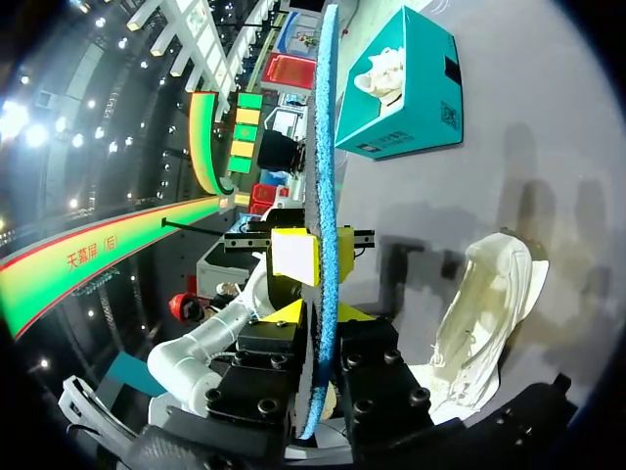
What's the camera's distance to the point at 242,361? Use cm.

6.4 centimeters

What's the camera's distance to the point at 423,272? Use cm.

35.3 centimeters

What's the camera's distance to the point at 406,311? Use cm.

37.2 centimeters

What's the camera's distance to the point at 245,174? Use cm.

738.0 centimeters

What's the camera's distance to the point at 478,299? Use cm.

17.2 centimeters

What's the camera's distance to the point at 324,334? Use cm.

7.5 centimeters

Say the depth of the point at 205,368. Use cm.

32.5 centimeters

